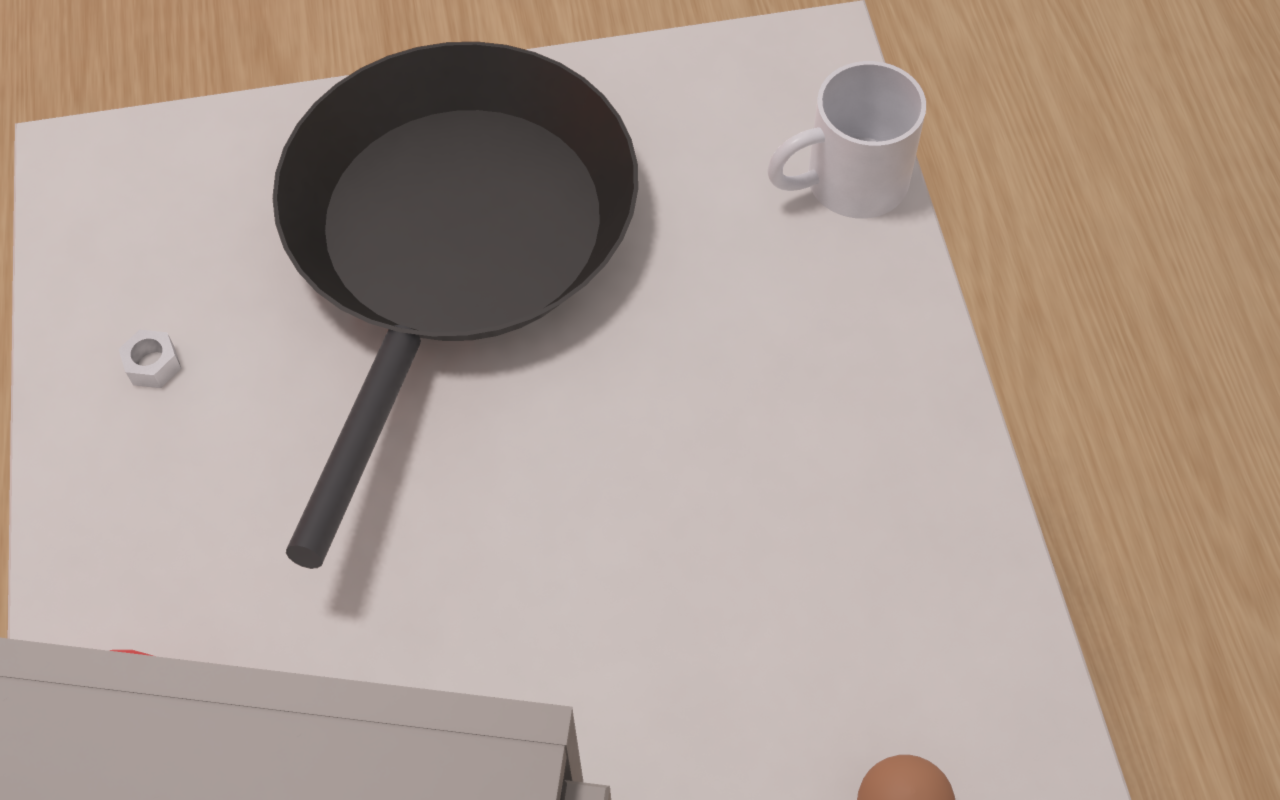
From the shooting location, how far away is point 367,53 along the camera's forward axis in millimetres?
2359

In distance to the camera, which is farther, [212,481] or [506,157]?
[506,157]

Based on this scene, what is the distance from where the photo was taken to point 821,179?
1072mm

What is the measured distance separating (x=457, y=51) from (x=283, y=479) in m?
0.327

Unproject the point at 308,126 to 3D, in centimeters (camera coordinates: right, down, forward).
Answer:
(-22.3, -18.4, 107.8)

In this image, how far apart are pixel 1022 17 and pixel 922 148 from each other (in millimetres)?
296

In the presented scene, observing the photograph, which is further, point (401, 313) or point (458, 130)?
point (458, 130)

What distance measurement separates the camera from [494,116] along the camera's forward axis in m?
1.127

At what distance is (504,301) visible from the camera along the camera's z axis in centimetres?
105.1

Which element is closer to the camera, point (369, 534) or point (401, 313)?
point (369, 534)

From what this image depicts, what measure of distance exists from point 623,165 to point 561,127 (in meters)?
0.073

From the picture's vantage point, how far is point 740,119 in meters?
1.129

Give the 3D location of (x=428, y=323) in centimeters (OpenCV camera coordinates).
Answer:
(-13.8, -5.0, 104.4)

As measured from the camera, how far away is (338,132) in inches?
43.21

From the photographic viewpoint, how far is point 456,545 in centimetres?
97.0

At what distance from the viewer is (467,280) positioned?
106.0 cm

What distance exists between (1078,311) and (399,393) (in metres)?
1.330

